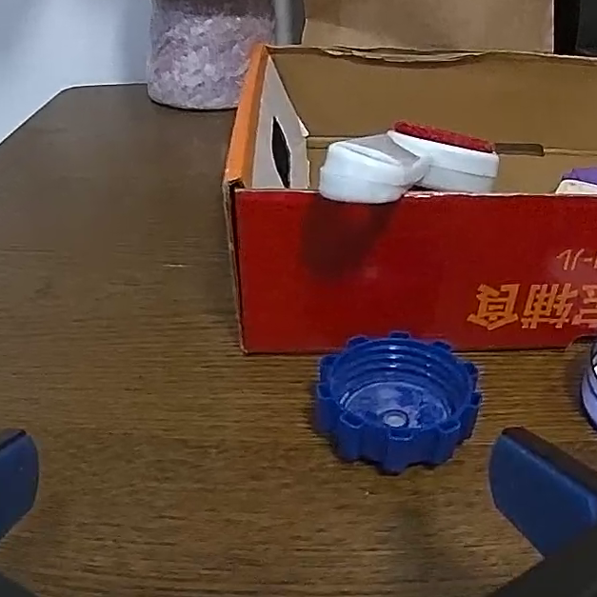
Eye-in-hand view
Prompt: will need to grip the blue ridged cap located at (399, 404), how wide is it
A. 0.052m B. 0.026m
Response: A. 0.052m

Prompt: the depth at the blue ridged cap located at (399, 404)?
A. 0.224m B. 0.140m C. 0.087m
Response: A. 0.224m

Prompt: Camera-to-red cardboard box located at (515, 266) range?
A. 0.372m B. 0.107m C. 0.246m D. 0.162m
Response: C. 0.246m

